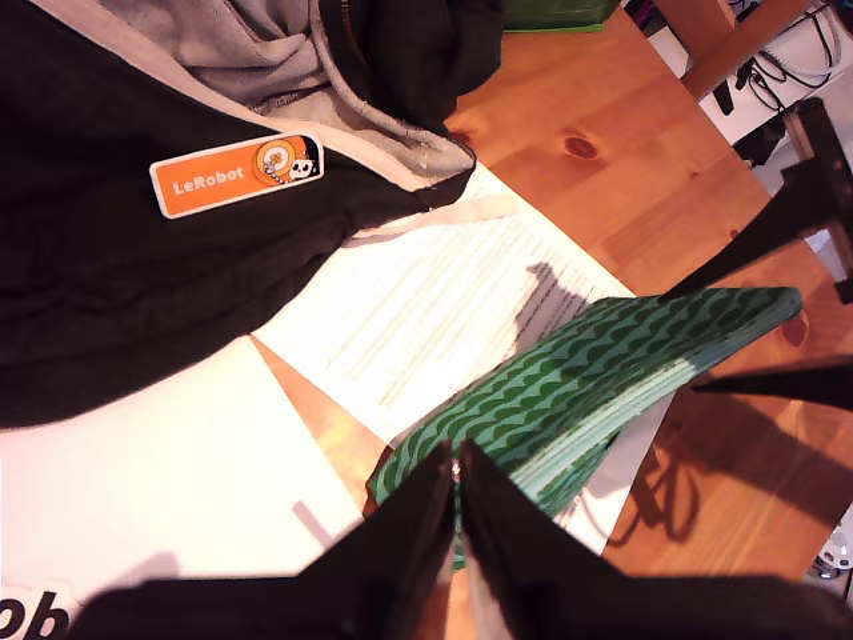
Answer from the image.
width of the LeRobot sticker seen at (208,179)?
a. 8.2 inches
b. 2.3 inches
c. 1.2 inches
d. 4.4 inches
-> c
For the dark garment seen at (120,294) and the paper seen at (409,314), whose distance to the camera is larger?
a. the paper
b. the dark garment
-> a
What's the z-distance of the LeRobot sticker seen at (208,179) from the camera?
a. 8.8 inches
b. 13.6 inches
-> b
